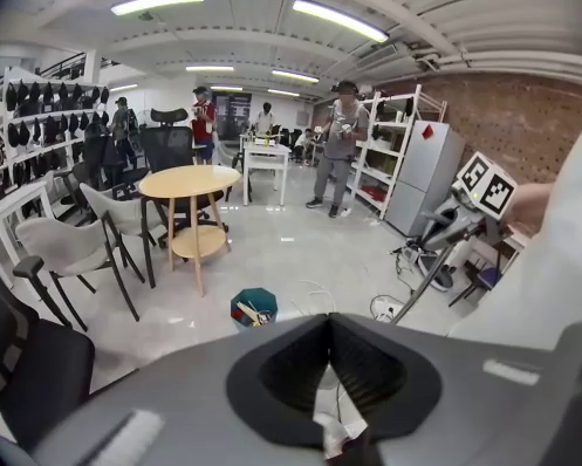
Q1. Calculate the distance from the round table at pixel <187, 182> to the spot at <478, 290>. Report lengths in m. Answer in JSON.
A1. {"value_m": 2.63}

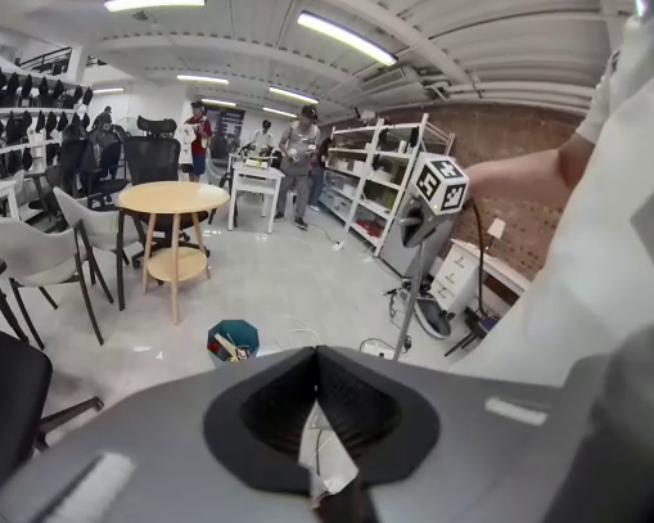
Q2. Calculate the distance from the spot at <393, 283> to the round wooden table at pixel <172, 199>. Report lengths in m. Answer in JSON.
A2. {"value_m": 2.17}

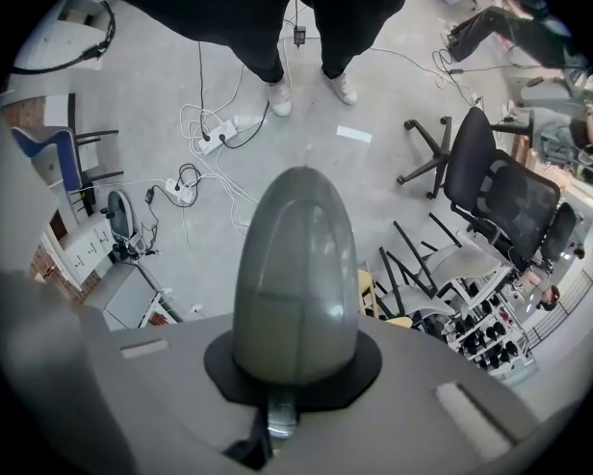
Q3. Calculate the distance from the spot at <204, 270> to the spot at <208, 144>. Report lengths in m. Answer in JSON.
A3. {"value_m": 1.12}

